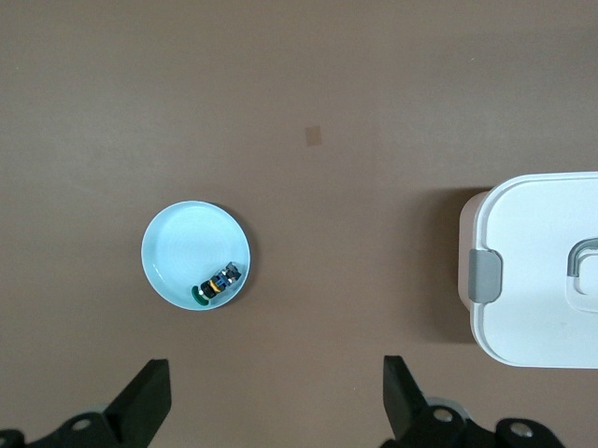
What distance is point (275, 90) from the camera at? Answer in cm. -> 57.3
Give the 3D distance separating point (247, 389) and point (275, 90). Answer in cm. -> 51.3
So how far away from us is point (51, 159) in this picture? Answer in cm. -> 61.6
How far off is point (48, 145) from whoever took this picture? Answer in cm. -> 61.3
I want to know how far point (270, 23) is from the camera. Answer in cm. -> 56.2
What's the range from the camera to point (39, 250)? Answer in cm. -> 63.8
